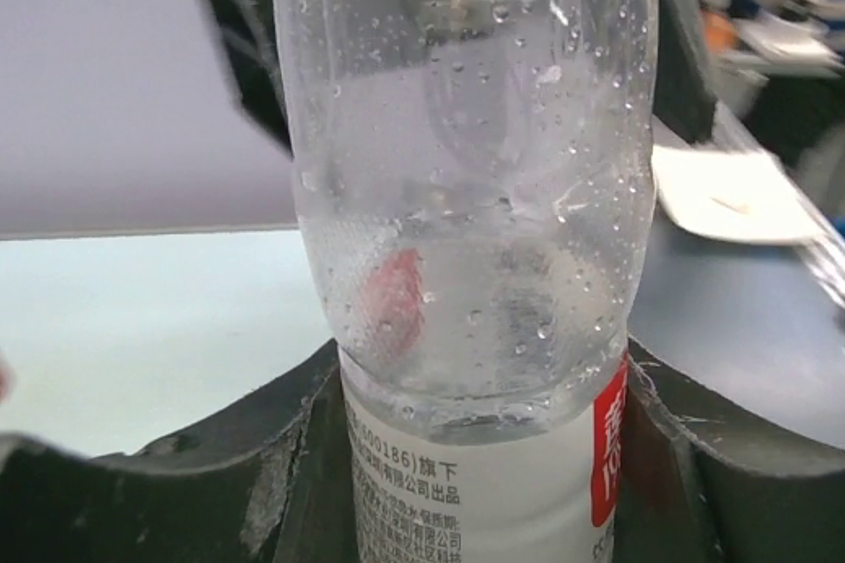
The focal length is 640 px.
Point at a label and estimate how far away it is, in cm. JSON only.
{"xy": [487, 539], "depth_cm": 8.9}
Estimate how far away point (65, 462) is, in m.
0.040
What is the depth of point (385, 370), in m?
0.088
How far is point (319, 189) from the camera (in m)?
0.087
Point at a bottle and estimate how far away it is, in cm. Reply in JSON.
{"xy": [466, 2], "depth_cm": 7.6}
